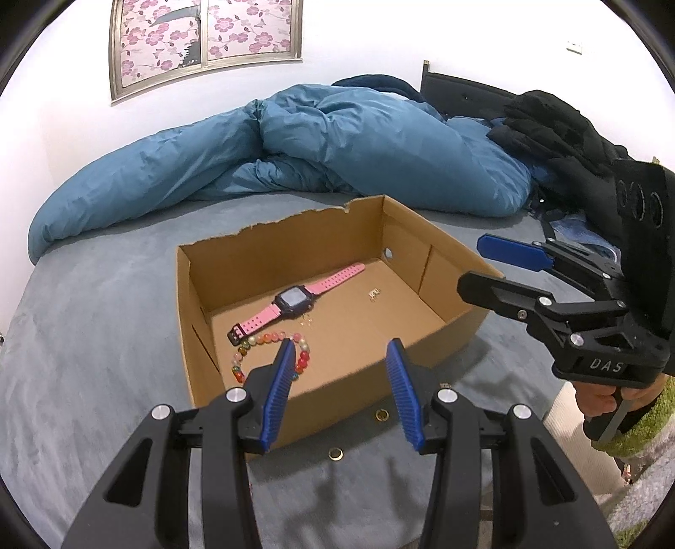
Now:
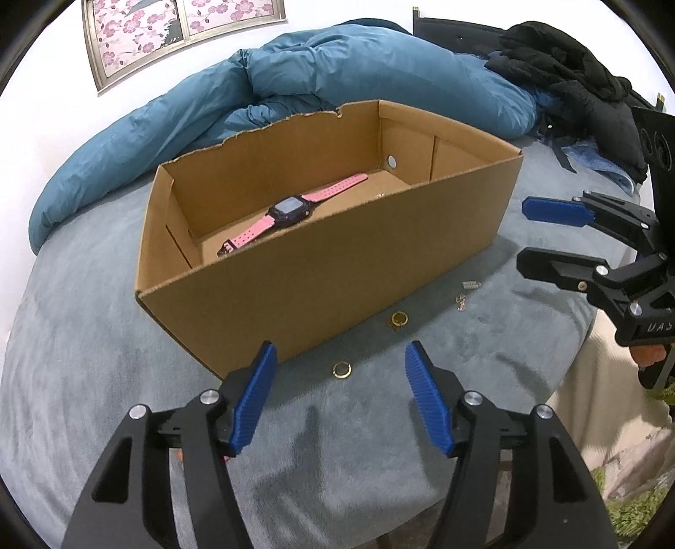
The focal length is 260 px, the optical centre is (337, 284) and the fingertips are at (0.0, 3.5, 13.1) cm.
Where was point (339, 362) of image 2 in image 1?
[333, 448]
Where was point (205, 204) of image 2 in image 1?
[216, 283]
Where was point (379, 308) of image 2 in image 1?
[366, 404]
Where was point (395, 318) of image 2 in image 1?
[378, 414]
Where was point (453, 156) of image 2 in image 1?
[444, 268]
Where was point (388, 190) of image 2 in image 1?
[382, 287]
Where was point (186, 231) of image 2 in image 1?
[198, 308]
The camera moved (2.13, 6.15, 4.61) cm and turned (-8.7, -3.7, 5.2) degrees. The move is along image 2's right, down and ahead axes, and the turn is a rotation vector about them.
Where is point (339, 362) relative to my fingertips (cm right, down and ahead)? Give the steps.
Match in image 1: (333, 448)
Lens distortion: too large to triangulate
Estimated depth ≈ 18.1 cm
Right of the camera ≈ 0.1 cm
Down from the camera ≈ 5.6 cm
From the fingertips = (right, down, depth) − fingertips = (0.1, 5.6, 18.1) − (0.0, 3.5, 13.1) = (0.1, 2.1, 5.0) cm
Between the fingers? no
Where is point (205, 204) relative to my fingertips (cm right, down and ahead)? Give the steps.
Match in image 1: (216, 283)
Lens distortion: too large to triangulate
Estimated depth ≈ 27.2 cm
Right of the camera ≈ -15.9 cm
Down from the camera ≈ -9.6 cm
From the fingertips = (right, down, depth) − fingertips = (-15.9, -9.6, 27.2) − (0.0, 3.5, 13.1) = (-15.9, -13.1, 14.1) cm
Between the fingers? no
